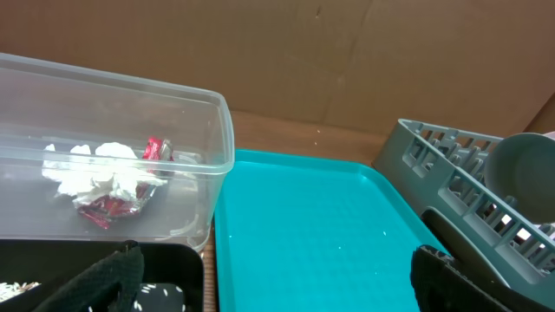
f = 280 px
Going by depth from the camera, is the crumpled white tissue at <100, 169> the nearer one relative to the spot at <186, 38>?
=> yep
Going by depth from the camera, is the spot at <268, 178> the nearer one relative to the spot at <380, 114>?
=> yep
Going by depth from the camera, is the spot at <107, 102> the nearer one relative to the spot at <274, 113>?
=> yep
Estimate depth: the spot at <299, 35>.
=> 55.6 cm
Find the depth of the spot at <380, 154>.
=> 55.2 cm
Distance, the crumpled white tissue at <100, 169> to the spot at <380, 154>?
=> 47.8 cm
